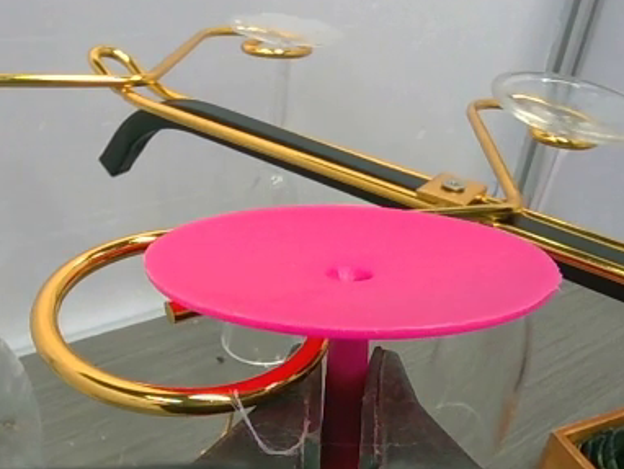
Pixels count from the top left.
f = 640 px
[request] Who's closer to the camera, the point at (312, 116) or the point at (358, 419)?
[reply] point at (358, 419)
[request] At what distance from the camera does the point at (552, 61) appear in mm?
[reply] 754
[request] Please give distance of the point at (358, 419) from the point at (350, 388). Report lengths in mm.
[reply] 6
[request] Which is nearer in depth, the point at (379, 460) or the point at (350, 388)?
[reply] point at (379, 460)
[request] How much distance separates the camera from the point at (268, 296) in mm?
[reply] 104
